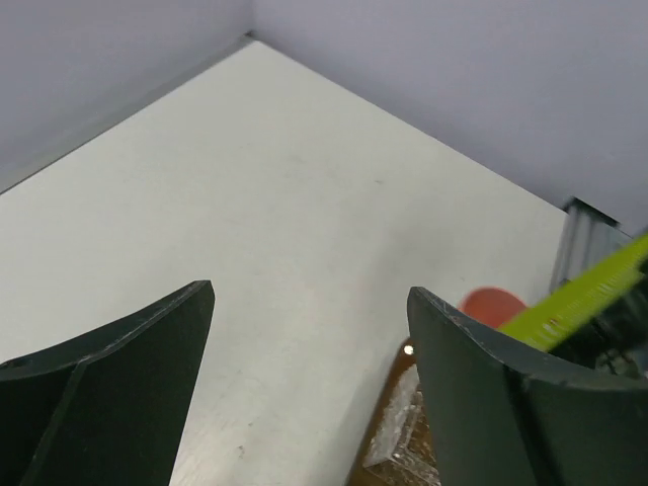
the surface at (61, 431) distance from lens: 7 centimetres.
estimated depth of the surface at (387, 467): 35 centimetres.
depth of the surface at (547, 263): 65 centimetres.
depth to the surface at (171, 69): 72 centimetres.
z offset the surface at (315, 287) from the surface at (480, 421): 45 centimetres.
the surface at (315, 287) to the surface at (480, 421) dist: 45 centimetres.
sensor-to-surface at (440, 328) distance: 11 centimetres.
